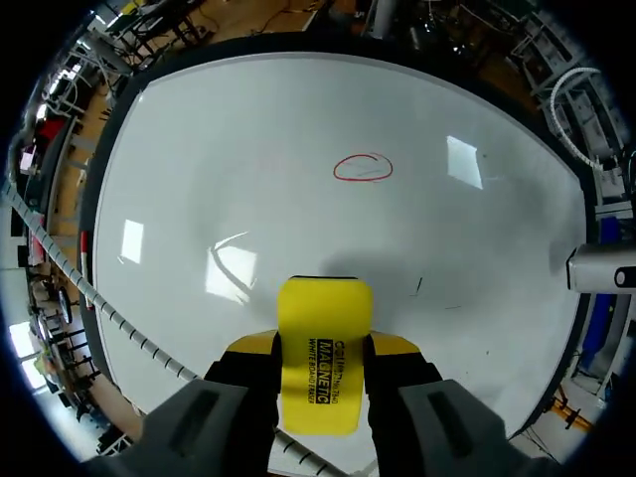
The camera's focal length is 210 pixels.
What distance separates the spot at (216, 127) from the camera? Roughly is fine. 174 millimeters
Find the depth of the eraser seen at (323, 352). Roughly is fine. 95 millimeters
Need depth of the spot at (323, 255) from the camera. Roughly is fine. 168 millimeters
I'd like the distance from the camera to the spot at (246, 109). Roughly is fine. 173 millimeters
